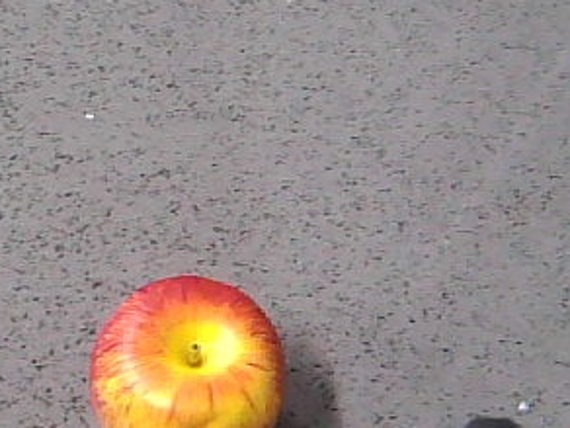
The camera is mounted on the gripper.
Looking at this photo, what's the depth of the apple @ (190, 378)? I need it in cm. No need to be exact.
roughly 33 centimetres
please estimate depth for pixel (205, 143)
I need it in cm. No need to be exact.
roughly 47 centimetres
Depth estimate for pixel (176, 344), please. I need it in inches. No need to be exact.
roughly 14 inches
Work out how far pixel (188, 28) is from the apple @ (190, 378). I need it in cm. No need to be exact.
roughly 24 centimetres
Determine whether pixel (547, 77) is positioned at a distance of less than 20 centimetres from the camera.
no
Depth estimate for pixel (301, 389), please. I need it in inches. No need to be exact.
roughly 16 inches
